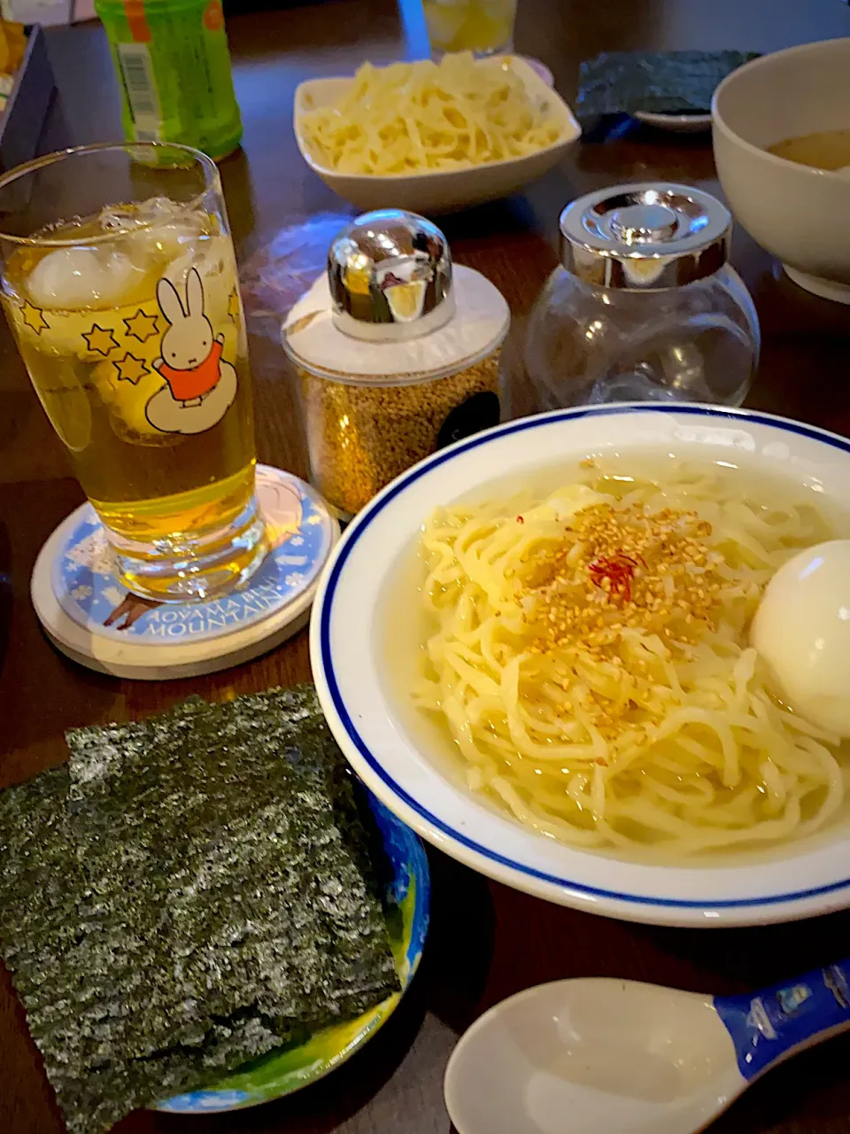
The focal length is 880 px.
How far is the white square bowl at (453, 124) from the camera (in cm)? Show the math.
Opposite edges: (299, 151), (574, 117)
Actual size ≈ 14.0 cm
Size in the image = √((574 − 299)² + (151 − 117)²) = 277 px
Depth = focal length × actual size / size in the image = 880 × 14.0 / 277 = 44.5 cm
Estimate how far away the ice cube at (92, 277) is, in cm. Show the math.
Opposite edges: (27, 279), (142, 279)
Actual size ≈ 3.1 cm
Size in the image = 142 − 27 = 115 px
Depth = focal length × actual size / size in the image = 880 × 3.1 / 115 = 23.7 cm
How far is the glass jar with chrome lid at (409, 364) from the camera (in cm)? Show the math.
Opposite edges: (357, 218), (355, 514)
Actual size ≈ 9.7 cm
Size in the image = √((357 − 355)² + (514 − 218)²) = 296 px
Depth = focal length × actual size / size in the image = 880 × 9.7 / 296 = 28.8 cm
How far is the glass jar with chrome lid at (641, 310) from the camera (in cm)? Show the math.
Opposite edges: (525, 334), (760, 333)
Actual size ≈ 9.3 cm
Size in the image = √((760 − 525)² + (334 − 333)²) = 235 px
Depth = focal length × actual size / size in the image = 880 × 9.3 / 235 = 34.8 cm
